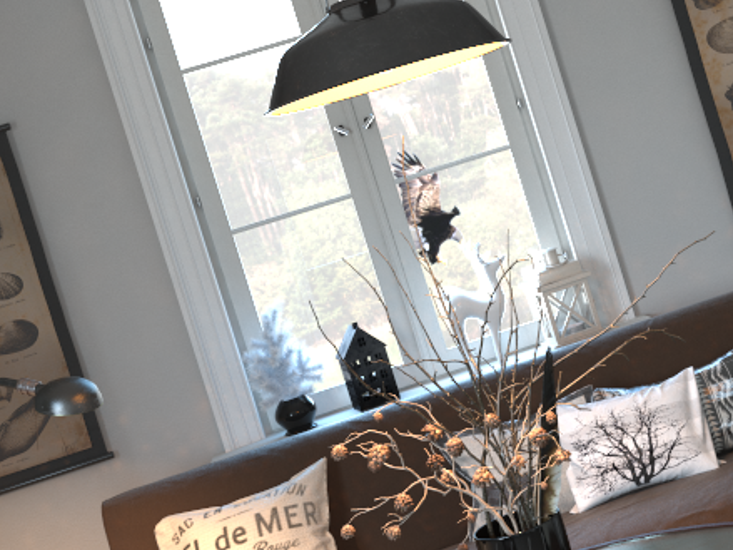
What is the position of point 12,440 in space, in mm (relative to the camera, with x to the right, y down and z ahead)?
(-1129, 525, 4963)

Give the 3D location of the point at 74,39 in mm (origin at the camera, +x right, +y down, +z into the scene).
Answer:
(-952, -774, 4932)

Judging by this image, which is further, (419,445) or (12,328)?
(12,328)

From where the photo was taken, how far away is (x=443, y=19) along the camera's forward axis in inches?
107

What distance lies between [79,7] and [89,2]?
56 mm

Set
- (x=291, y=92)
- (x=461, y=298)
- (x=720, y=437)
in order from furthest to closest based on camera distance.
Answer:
(x=461, y=298) > (x=720, y=437) > (x=291, y=92)

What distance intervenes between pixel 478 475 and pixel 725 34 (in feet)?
8.59

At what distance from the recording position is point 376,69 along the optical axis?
264 centimetres

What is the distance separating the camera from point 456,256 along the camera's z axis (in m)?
5.05

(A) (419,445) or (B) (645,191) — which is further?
(B) (645,191)

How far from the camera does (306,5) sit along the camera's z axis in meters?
4.99

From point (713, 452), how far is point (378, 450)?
158 centimetres

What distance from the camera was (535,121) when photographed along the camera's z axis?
4.98 m

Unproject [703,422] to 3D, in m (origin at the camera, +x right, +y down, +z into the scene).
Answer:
(0.95, 0.42, 4.15)

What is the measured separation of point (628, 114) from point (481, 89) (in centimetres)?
51

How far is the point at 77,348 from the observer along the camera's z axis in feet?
16.4

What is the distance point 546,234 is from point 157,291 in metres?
1.31

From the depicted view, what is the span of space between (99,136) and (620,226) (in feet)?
5.79

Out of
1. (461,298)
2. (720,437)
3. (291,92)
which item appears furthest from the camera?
(461,298)

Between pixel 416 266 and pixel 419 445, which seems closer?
pixel 419 445

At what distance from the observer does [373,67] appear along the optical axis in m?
2.65

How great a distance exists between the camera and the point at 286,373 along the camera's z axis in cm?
490

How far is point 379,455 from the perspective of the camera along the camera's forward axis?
2855 millimetres
